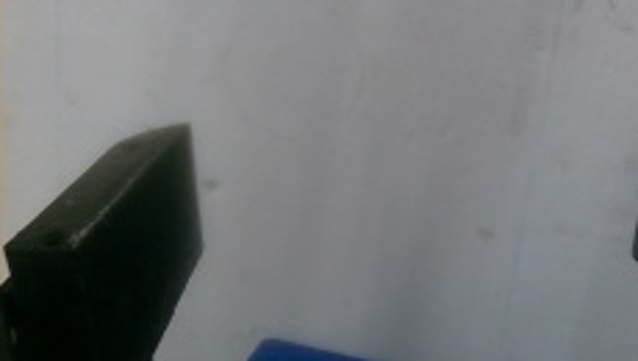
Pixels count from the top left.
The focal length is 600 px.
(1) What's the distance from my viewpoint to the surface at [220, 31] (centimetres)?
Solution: about 21.4 centimetres
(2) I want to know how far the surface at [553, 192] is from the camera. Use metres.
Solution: about 0.198 metres
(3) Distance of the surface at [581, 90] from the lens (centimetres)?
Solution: about 18.8 centimetres
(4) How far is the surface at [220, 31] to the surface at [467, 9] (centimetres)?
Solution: about 8.7 centimetres
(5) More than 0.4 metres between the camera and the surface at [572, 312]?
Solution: no
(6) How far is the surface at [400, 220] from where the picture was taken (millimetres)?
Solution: about 214 millimetres
